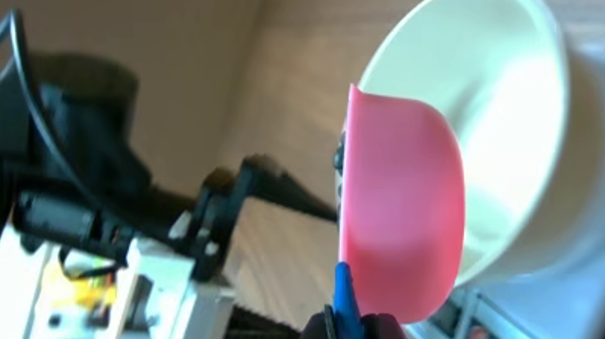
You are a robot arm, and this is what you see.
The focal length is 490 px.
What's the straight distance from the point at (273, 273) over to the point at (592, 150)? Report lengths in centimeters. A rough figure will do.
48
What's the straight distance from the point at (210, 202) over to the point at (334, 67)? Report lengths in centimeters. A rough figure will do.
35
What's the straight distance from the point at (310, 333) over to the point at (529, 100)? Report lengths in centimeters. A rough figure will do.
24
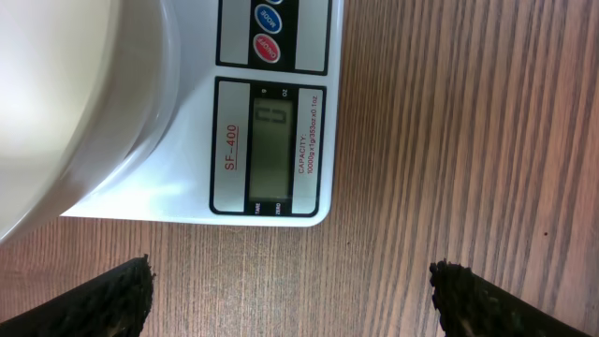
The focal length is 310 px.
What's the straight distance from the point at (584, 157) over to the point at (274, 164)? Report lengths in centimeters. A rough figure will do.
18
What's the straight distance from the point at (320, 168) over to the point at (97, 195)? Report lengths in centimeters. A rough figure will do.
11
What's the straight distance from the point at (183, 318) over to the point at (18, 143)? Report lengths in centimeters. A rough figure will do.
12
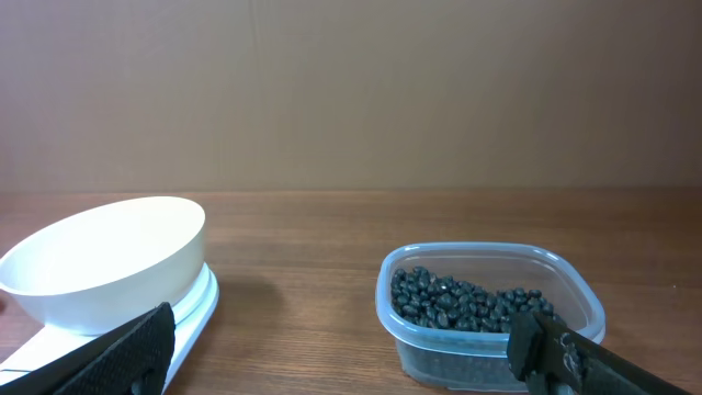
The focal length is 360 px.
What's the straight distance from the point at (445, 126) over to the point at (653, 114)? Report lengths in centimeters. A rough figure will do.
30
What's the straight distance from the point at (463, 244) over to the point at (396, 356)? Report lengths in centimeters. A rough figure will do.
12
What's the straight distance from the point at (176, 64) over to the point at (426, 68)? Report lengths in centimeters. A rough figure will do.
41
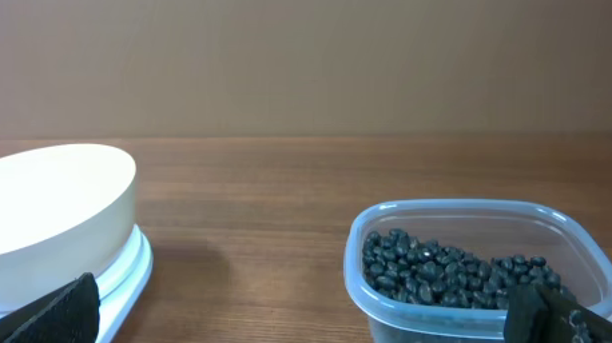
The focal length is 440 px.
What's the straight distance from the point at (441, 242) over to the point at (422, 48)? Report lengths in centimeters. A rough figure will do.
31
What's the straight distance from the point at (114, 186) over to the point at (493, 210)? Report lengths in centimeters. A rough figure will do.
31
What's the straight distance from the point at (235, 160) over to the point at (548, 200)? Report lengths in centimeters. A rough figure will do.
37
